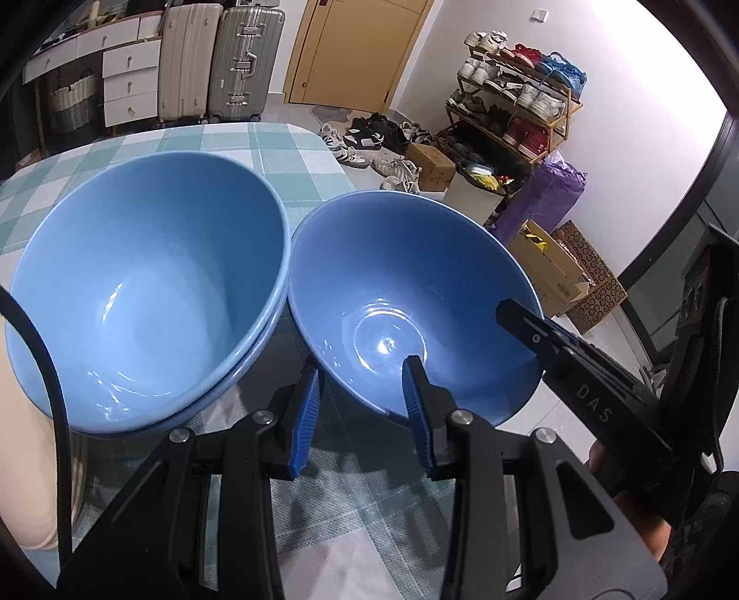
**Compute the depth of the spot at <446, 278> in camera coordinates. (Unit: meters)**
approx. 0.212 meters

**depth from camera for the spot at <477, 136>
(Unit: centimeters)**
approx. 164.9 centimeters

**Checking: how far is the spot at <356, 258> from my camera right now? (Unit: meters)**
approx. 0.197 meters

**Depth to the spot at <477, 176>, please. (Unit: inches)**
approx. 46.9 inches

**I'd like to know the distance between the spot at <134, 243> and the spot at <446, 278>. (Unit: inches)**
approx. 9.7 inches

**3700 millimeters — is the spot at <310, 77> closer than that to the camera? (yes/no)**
yes

